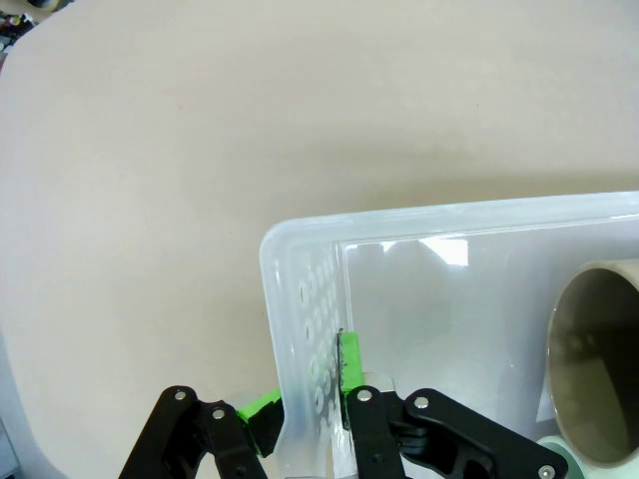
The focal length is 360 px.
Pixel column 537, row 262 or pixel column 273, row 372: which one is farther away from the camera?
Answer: Pixel column 273, row 372.
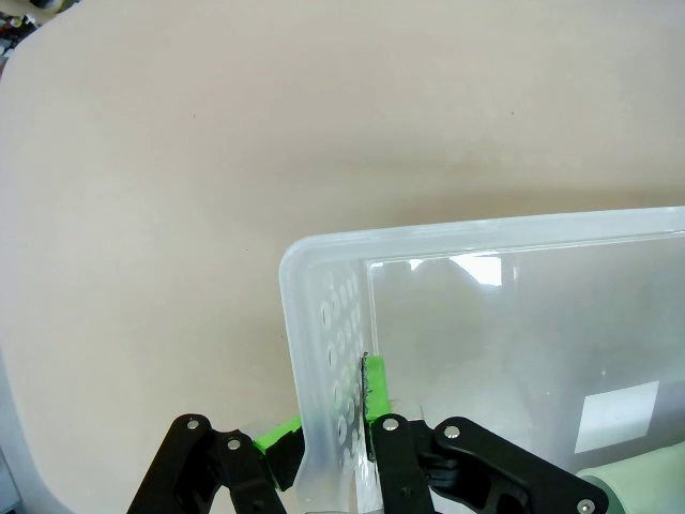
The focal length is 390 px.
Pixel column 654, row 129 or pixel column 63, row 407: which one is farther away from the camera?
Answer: Pixel column 63, row 407.
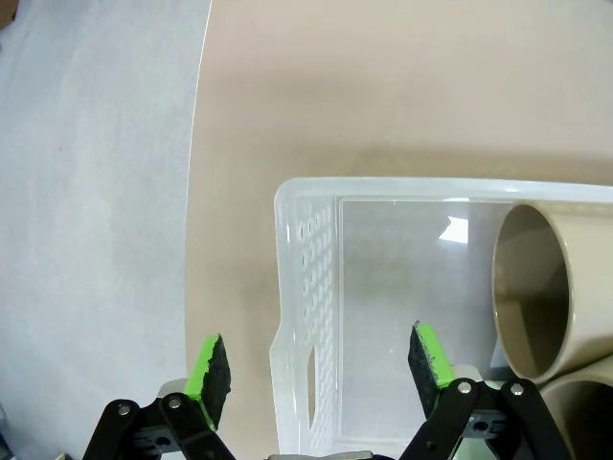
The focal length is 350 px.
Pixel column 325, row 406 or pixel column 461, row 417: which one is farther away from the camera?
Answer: Pixel column 325, row 406.
